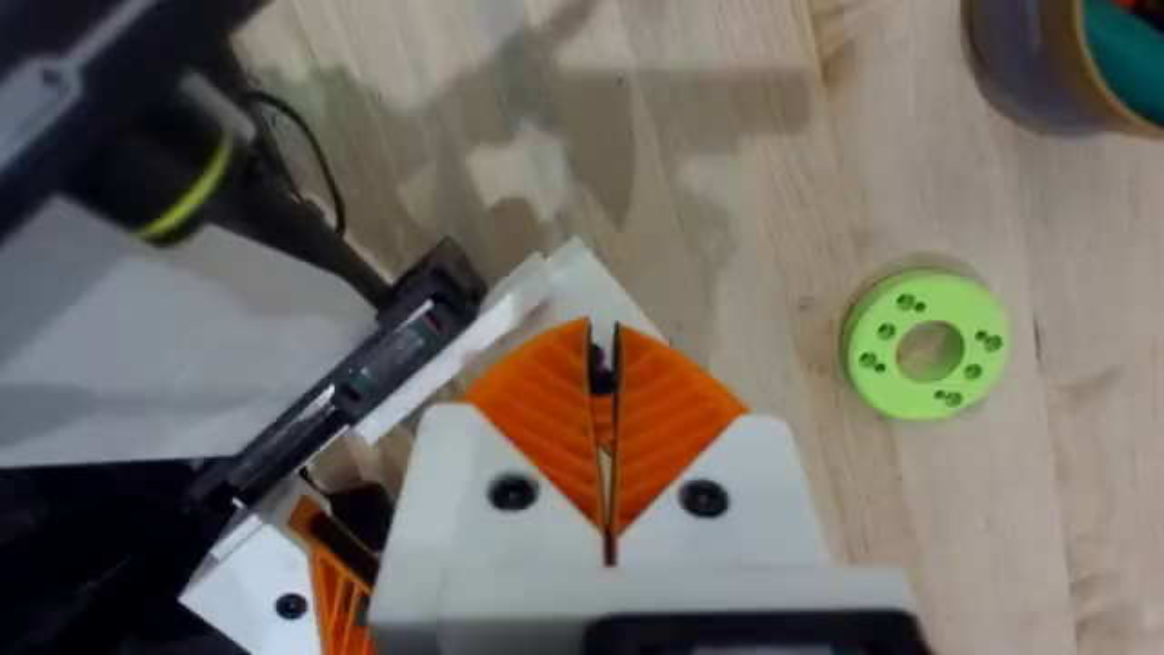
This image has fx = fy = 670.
The bucket @ column 1072, row 57 has a depth from the camera of 25.7 cm.
The width across the disc @ column 926, row 342 works out to 9.2 cm.
